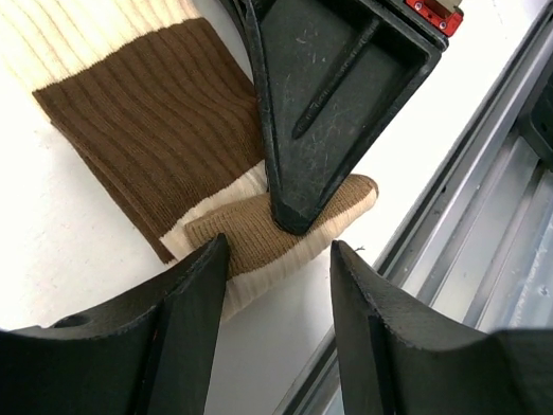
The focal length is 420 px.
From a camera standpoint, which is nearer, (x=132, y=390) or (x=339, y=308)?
(x=132, y=390)

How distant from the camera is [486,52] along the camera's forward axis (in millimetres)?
279

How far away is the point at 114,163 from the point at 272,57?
6.7 cm

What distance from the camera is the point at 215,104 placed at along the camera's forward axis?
0.174m

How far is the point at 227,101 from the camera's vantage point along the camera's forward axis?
17.8cm

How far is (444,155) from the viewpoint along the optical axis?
233mm

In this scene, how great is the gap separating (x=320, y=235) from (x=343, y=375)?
2.37 inches

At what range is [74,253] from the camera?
142mm

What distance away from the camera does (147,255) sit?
0.152 metres

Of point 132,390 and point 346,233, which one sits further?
point 346,233

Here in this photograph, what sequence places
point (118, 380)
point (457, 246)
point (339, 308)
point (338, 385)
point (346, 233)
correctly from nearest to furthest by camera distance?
point (118, 380), point (339, 308), point (338, 385), point (346, 233), point (457, 246)

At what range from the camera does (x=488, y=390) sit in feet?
0.116

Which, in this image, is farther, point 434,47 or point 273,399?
point 273,399

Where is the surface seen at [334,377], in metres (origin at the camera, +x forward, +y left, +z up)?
(0.169, -0.024, -0.069)

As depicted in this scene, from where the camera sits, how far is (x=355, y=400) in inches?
3.41

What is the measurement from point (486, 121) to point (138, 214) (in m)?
0.221

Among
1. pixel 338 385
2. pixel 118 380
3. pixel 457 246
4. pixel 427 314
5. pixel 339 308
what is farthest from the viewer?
pixel 457 246

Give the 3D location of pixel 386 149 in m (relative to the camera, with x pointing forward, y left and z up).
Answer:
(0.214, -0.057, 0.030)

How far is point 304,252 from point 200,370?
6.0 cm

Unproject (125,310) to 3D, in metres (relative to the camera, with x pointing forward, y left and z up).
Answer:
(0.083, 0.030, -0.020)

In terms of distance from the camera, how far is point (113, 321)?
7.6cm

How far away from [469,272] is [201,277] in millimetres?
159

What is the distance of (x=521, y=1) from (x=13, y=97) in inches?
14.26
